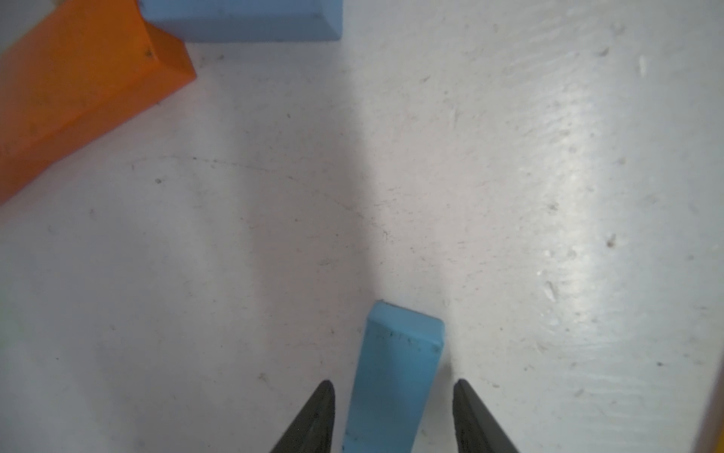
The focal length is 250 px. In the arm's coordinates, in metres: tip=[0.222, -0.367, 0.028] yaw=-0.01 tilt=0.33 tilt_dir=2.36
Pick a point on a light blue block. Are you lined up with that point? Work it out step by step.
Light blue block: pixel (399, 353)
Spot straight below the gripper: (382, 383)
Error right in the picture ≈ 0.007 m
Error up in the picture ≈ 0.015 m
Picture right, in the arm's axes = (cos(yaw), sin(yaw)) = (cos(-0.01), sin(-0.01)) = (1.000, -0.010)
Picture up, in the arm's axes = (-sin(yaw), cos(yaw)) = (0.010, 1.000)
Move = error right × picture right + error up × picture up = 0.007 × (1.000, -0.010) + 0.015 × (0.010, 1.000) = (0.007, 0.015) m
Target = tip + move = (0.222, -0.367) + (0.007, 0.015) = (0.229, -0.352) m
Distance to move = √(0.007² + 0.015²) = 0.017 m
Lined up (within 0.02 m)? 0.017 < 0.02, so yes
